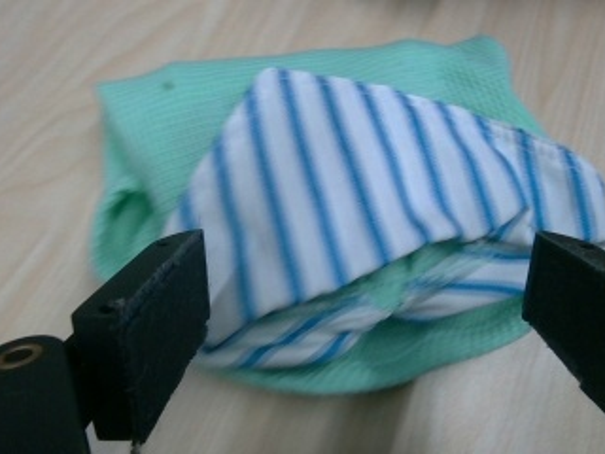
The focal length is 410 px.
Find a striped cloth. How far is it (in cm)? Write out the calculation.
Position in the image: (354, 174)
Edges: (334, 79), (418, 322)
Size in pixels = √((418 − 334)² + (322 − 79)²) = 257 px
Real size ≈ 8.7 cm
Distance = focal length × real size ÷ size in pixels = 410 × 8.7 ÷ 257 = 13.9 cm
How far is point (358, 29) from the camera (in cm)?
20.0
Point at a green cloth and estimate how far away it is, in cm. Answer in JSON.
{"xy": [167, 108], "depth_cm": 14.1}
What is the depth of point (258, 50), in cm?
19.0
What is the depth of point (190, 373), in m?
0.133
